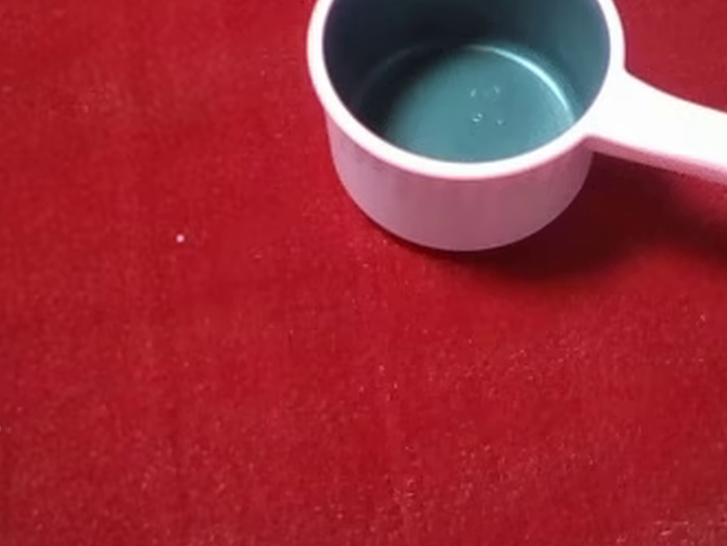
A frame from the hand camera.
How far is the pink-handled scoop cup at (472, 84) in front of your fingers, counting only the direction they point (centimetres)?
29.3 centimetres
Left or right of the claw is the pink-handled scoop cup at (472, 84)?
Right
